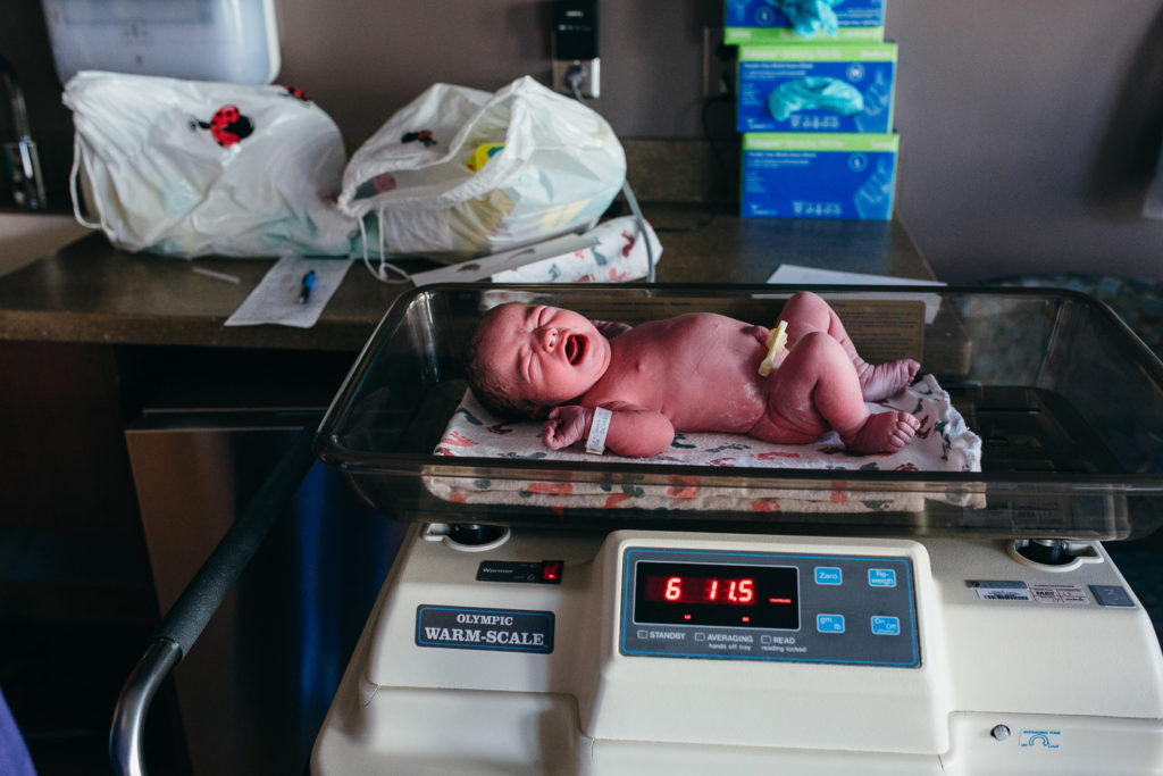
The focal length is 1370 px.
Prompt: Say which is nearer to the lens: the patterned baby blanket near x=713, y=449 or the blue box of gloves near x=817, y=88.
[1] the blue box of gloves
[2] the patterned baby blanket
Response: 2

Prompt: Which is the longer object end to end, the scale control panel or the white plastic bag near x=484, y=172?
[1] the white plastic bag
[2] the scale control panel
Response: 1

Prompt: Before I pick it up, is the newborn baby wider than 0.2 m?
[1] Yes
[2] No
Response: 2

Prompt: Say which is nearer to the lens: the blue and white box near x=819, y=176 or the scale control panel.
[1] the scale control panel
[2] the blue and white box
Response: 1

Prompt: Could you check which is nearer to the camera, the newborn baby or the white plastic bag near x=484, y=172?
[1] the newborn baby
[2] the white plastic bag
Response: 1

